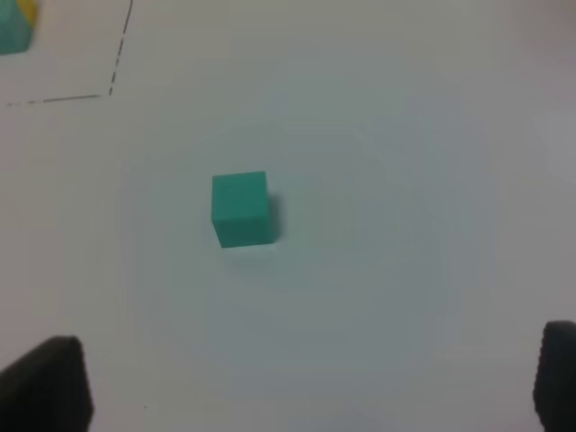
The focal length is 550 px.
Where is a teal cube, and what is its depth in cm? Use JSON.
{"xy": [240, 207], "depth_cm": 39.0}
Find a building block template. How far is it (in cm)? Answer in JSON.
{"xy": [13, 22], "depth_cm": 54.8}
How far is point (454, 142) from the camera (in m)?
0.460
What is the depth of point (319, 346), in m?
0.365
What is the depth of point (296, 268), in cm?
40.1
